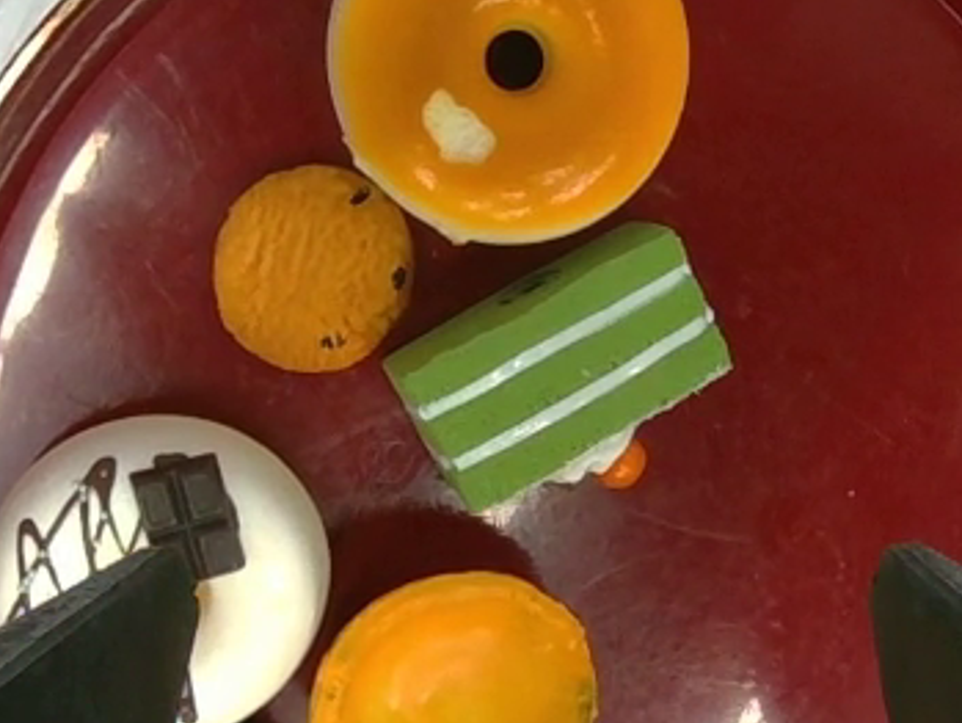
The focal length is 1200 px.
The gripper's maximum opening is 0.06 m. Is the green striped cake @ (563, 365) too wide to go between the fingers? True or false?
false

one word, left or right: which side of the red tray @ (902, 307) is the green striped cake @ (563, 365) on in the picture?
left

